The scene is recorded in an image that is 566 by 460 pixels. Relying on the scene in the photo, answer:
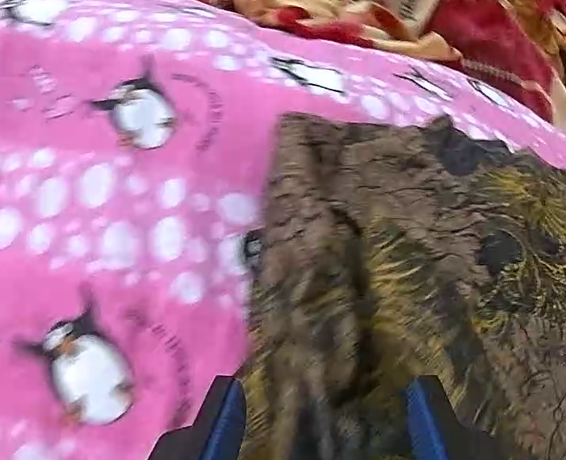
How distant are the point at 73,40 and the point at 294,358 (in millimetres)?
222

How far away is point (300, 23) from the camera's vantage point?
385mm

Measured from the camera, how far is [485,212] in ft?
0.833

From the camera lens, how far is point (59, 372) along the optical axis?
0.549 ft

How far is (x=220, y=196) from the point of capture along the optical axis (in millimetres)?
239

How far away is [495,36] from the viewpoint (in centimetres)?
66.0

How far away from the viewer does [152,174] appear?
23.4 cm

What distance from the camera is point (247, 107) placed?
259 millimetres

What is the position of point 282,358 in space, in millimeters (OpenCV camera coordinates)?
(-1, 48, 178)

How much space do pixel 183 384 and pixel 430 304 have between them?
114 mm

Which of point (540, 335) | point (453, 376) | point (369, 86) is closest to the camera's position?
point (453, 376)

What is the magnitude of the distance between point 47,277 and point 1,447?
77mm

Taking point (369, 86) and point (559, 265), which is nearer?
point (559, 265)

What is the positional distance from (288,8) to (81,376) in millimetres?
338

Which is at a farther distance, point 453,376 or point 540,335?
point 540,335

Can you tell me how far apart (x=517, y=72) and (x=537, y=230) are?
52.6cm

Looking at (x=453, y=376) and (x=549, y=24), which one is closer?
(x=453, y=376)

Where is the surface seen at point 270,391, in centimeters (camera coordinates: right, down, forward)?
(-0.5, 5.8, 17.0)

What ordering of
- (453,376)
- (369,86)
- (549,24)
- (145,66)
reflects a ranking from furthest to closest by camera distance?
1. (549,24)
2. (369,86)
3. (145,66)
4. (453,376)

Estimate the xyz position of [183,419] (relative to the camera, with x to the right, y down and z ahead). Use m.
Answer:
(-0.039, 0.070, 0.171)

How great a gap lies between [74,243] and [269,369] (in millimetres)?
105

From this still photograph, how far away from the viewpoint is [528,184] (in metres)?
0.272

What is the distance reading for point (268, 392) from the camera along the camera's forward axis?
169 millimetres
